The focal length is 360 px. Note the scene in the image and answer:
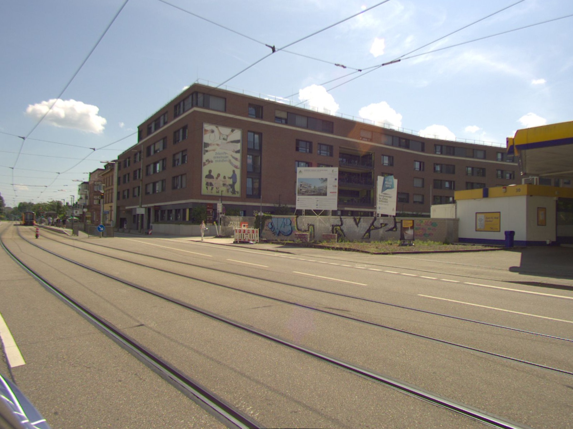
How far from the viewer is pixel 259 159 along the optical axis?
46.7 meters

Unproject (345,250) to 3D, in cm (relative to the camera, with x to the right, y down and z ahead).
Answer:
(334, 199, 2013)

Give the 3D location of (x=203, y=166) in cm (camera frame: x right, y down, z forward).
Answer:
(-976, -551, 4243)

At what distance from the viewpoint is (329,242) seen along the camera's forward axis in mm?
24872

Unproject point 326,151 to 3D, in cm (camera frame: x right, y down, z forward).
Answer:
(586, -899, 5254)

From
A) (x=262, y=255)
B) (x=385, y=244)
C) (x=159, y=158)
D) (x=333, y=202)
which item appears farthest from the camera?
(x=159, y=158)

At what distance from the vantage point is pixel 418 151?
63.0 meters

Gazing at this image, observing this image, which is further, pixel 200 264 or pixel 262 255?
pixel 262 255

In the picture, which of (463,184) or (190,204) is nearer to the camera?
(190,204)

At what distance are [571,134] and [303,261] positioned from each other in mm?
11735

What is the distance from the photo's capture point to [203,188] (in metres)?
42.4

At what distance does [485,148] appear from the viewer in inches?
2710

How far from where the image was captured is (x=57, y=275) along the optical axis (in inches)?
368

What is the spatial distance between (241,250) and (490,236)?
51.1ft

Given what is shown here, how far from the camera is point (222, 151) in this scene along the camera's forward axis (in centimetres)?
4368

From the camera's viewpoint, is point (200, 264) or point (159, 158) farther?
point (159, 158)

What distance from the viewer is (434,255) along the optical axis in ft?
58.3

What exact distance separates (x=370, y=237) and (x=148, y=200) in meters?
40.2

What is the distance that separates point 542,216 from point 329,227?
12840 mm

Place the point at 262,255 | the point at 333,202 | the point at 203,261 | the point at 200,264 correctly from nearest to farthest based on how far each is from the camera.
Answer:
the point at 200,264 < the point at 203,261 < the point at 262,255 < the point at 333,202

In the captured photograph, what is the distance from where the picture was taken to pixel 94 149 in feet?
63.9

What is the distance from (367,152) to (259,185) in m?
20.6

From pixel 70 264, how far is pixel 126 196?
59.7m
